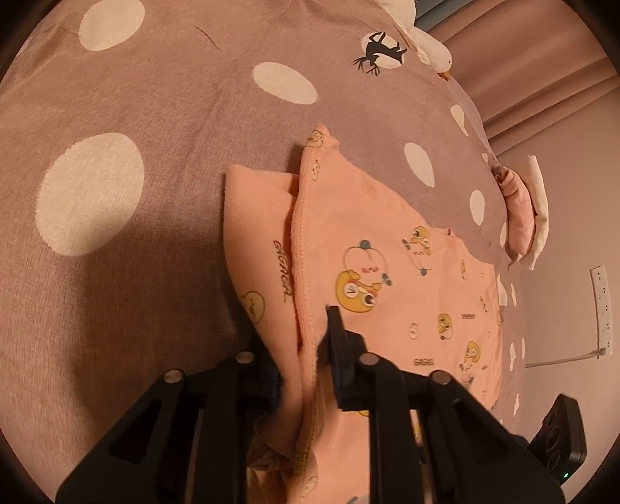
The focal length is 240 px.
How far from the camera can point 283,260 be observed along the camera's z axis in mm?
111

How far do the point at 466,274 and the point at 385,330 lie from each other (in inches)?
7.05

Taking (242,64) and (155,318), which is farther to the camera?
(242,64)

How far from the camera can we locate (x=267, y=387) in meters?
0.071

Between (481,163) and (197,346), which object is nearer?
(197,346)

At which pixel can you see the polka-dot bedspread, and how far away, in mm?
[135,97], 95 mm

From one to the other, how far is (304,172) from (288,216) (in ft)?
0.112

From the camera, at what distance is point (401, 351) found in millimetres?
143

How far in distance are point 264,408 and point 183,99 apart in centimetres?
17.5

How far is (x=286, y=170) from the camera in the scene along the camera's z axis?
0.479 ft

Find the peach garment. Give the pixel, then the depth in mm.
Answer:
[407,271], 174 mm

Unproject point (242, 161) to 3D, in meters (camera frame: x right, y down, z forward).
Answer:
(-0.040, -0.054, 0.129)

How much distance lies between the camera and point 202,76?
0.420 feet

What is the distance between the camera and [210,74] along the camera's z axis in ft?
0.435

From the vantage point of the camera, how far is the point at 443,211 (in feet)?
0.920

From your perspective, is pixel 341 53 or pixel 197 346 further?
pixel 341 53

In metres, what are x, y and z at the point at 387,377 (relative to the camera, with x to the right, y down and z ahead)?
(0.025, 0.041, 0.068)

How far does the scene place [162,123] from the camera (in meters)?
0.104

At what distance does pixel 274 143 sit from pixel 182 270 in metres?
0.103
